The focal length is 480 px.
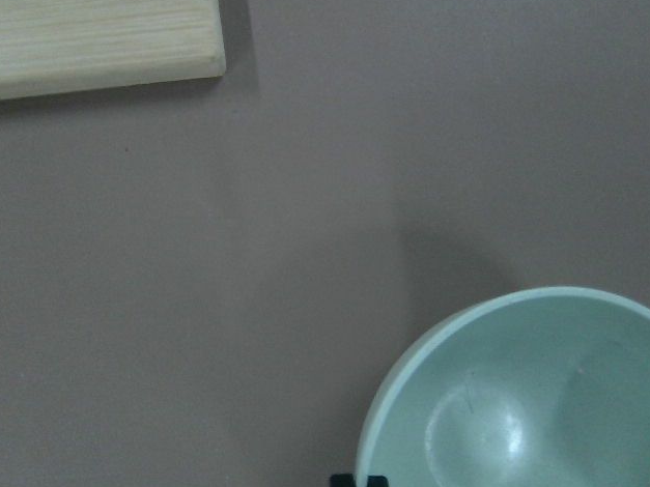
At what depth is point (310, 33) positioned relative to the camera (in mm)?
203

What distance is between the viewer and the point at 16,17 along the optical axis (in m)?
0.18

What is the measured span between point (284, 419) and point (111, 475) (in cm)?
7.3

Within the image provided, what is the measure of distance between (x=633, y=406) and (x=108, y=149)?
231 millimetres

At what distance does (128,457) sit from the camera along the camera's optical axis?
0.20 m

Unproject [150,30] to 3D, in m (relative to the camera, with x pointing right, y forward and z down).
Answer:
(-0.066, 0.182, -0.081)

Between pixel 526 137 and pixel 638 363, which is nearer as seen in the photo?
pixel 638 363

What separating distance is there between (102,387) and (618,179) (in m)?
0.24

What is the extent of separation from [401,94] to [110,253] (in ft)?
0.45

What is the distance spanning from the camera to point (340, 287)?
20.3 cm

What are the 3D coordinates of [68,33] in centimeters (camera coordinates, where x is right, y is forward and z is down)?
(-9.6, 17.9, -7.8)

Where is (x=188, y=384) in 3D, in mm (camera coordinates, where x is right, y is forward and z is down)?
(-56, 197, 58)

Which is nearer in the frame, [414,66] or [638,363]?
[638,363]

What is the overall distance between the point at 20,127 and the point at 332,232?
0.13m

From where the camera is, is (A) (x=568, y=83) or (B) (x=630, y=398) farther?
(A) (x=568, y=83)

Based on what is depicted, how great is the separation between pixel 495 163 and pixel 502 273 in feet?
0.16

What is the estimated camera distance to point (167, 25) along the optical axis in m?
0.18

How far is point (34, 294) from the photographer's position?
0.19 meters

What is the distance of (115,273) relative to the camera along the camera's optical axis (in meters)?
0.20

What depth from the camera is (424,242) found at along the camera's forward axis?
206mm

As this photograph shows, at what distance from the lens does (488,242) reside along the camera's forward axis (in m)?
0.21
